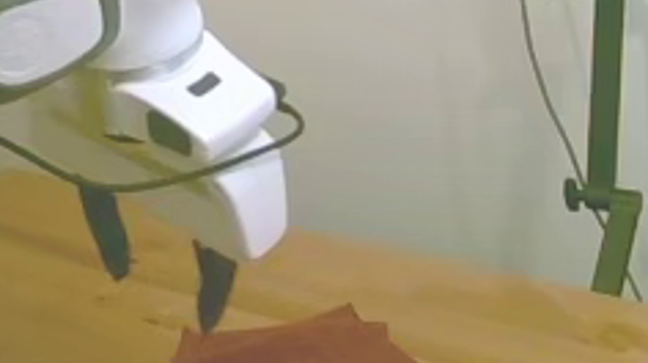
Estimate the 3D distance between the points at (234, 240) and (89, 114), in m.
0.11
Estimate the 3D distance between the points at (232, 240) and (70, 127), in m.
0.14
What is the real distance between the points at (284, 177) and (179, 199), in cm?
6.7
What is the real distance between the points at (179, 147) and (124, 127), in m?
0.04
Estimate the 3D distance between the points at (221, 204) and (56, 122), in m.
0.14
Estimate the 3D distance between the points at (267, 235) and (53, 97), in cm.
17.0
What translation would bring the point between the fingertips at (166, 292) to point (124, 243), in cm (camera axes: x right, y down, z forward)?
-2.9, -3.3, 1.2
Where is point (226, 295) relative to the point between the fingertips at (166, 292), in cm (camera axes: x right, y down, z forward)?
4.0, -0.7, -3.8
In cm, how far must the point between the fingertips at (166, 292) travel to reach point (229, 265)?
7.7
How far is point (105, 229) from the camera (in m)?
0.75
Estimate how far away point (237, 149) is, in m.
0.61
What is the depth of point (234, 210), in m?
0.61
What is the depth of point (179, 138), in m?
0.60
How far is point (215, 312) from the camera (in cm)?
71.5
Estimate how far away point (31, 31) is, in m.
0.54
